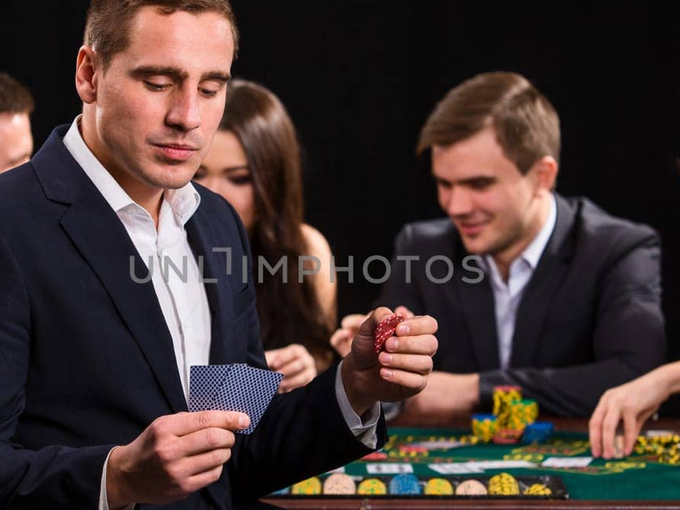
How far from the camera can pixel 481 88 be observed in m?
3.99

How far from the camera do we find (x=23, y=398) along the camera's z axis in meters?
1.87

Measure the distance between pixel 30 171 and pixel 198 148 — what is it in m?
0.28

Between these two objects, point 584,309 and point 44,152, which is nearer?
point 44,152

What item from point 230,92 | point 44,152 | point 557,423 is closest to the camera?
point 44,152

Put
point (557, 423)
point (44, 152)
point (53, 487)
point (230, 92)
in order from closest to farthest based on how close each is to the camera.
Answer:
point (53, 487)
point (44, 152)
point (557, 423)
point (230, 92)

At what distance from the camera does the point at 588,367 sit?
3.65 metres

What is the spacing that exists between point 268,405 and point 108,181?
459 mm

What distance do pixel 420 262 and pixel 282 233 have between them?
1.55 ft

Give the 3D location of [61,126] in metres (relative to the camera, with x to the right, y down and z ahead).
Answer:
(-0.47, -0.22, 2.13)

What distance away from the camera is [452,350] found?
406 centimetres

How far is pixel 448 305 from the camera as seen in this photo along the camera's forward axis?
4057 millimetres

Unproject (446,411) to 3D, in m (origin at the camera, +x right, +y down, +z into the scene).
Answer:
(0.30, 0.44, 3.52)

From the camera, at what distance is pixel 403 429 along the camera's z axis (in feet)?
11.2

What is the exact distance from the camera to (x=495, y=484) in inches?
101

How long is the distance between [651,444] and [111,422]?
1.61 m

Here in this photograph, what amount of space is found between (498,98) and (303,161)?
1.48 meters

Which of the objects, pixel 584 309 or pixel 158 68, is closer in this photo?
pixel 158 68

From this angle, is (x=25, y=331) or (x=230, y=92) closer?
(x=25, y=331)

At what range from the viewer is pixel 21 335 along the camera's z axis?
6.12ft

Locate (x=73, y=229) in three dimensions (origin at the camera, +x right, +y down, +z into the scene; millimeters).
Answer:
(-417, -40, 1962)

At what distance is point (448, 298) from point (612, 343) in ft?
1.82

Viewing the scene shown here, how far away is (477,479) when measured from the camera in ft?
8.68
